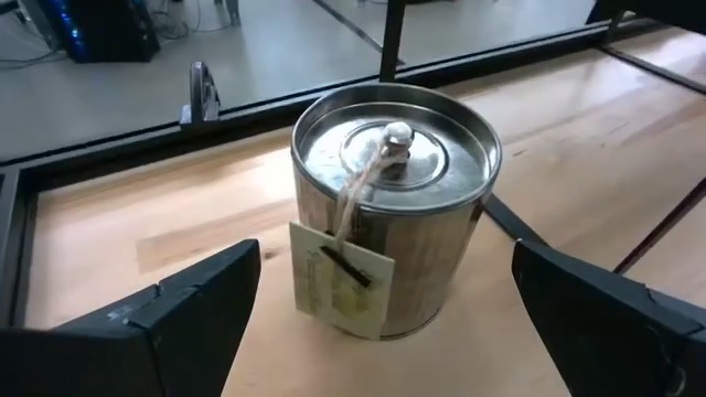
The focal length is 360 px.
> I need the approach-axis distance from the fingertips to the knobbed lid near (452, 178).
Approximately 2.0 cm
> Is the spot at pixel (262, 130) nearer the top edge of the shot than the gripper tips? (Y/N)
Y
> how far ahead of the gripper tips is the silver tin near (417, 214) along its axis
Approximately 0.5 cm
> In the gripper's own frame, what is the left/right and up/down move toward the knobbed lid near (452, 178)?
Right 2.3 cm, up 2.2 cm
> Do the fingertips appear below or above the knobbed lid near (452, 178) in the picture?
Below
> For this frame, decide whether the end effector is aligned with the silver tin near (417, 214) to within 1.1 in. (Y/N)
Y
